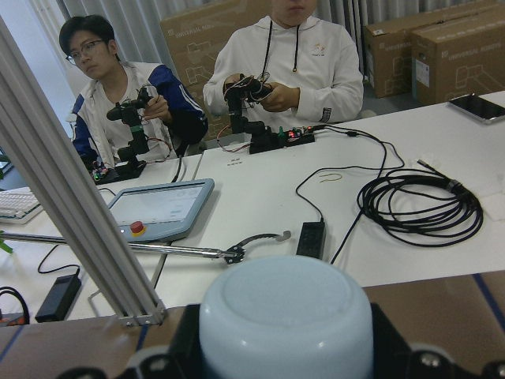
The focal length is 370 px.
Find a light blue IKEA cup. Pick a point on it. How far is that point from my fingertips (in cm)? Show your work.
Where the fingertips would meet: pixel (281, 321), depth ≈ 16.0 cm
Light blue IKEA cup: pixel (281, 317), depth ≈ 11.2 cm
Forward = object depth - fingertip depth = 11.2 - 16.0 = -4.8 cm
Right of the fingertips ≈ -0.3 cm
Down from the fingertips ≈ -1.8 cm
Straight-line distance = √(forward² + right² + down²) = √((-4.8)² + (-0.3)² + (-1.8)²) = 5.1 cm
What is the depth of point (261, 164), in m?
1.036
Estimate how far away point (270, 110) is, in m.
1.266
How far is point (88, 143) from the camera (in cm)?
157.3
